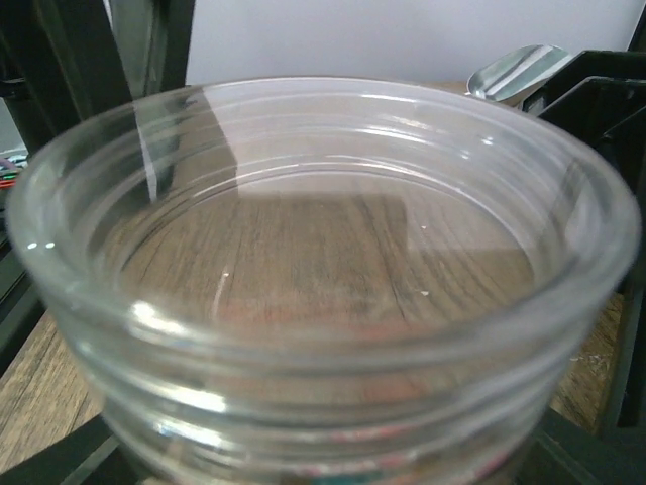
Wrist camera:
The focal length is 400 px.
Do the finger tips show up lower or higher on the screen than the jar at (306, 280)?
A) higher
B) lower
B
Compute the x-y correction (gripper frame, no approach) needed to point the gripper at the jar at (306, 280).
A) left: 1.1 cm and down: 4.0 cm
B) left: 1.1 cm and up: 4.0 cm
A
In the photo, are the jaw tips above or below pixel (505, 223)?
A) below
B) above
A
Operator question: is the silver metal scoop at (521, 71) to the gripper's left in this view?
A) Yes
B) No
B
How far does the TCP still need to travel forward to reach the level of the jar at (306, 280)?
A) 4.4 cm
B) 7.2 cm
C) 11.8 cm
C
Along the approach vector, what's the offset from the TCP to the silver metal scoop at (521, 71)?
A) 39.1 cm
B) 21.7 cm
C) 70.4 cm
A
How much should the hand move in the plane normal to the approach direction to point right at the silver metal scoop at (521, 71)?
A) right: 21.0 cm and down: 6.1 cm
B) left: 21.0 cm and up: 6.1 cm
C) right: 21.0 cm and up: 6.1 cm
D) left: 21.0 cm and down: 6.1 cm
C
